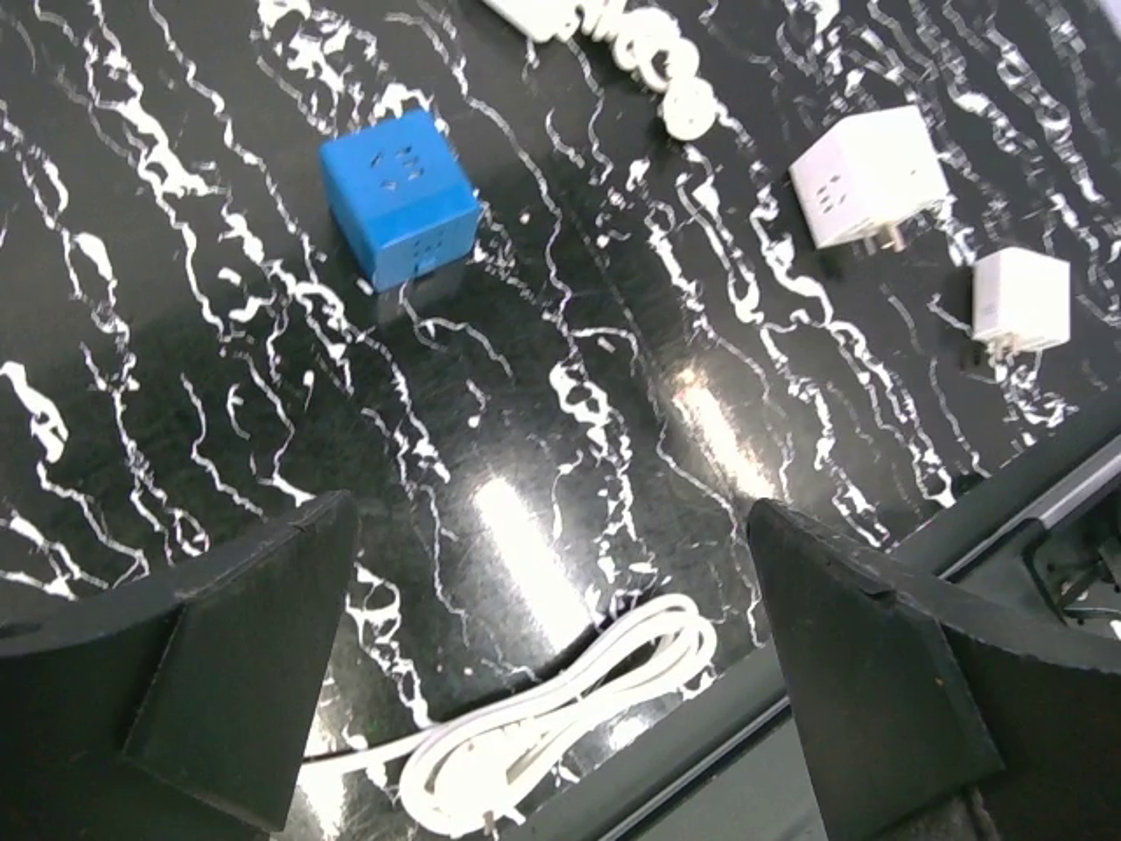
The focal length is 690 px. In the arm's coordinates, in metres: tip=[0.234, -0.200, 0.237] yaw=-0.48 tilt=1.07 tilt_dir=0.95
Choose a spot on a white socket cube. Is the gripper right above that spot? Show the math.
White socket cube: pixel (873, 174)
Spot straight below the gripper: (452, 539)
Offset right in the image ~ 0.229 m
Offset up in the image ~ 0.214 m
Image right, in the arm's axes = (cos(yaw), sin(yaw)) = (cos(-0.48), sin(-0.48)) = (0.887, -0.462)
Image up, in the arm's axes = (-sin(yaw), cos(yaw)) = (0.462, 0.887)
Move = offset right * image right + offset up * image up = 0.229 * (0.887, -0.462) + 0.214 * (0.462, 0.887) = (0.302, 0.084) m
Goal = tip + move = (0.234, -0.200) + (0.302, 0.084) = (0.536, -0.116) m
Length of the move = sqrt(0.302**2 + 0.084**2) = 0.313 m
Lined up (within 0.02 m)? 0.313 >= 0.02, so no
